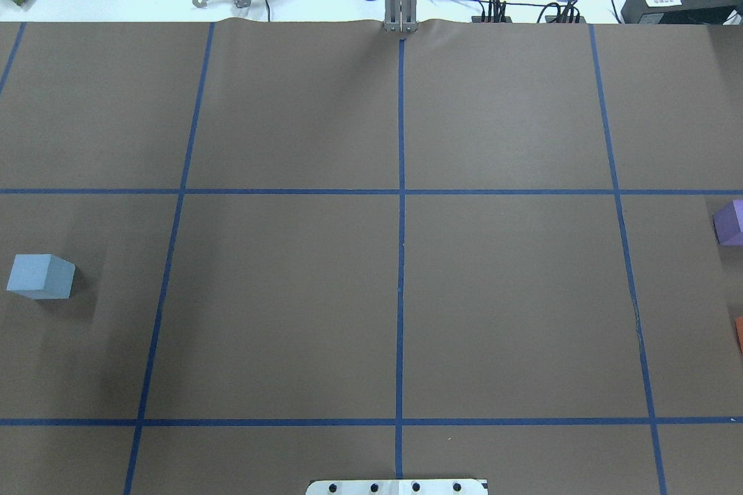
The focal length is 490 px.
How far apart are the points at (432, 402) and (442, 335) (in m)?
0.108
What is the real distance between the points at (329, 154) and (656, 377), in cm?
69.2
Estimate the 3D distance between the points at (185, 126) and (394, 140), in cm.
40.4
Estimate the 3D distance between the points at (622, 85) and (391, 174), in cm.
51.0
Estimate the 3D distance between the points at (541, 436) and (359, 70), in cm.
76.4
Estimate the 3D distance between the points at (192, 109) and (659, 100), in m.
0.929
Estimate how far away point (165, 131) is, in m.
0.938
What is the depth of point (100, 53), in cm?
100.7
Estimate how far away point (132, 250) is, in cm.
85.3
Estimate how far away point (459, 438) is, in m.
0.754
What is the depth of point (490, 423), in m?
0.761
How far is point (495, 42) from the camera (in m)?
1.026
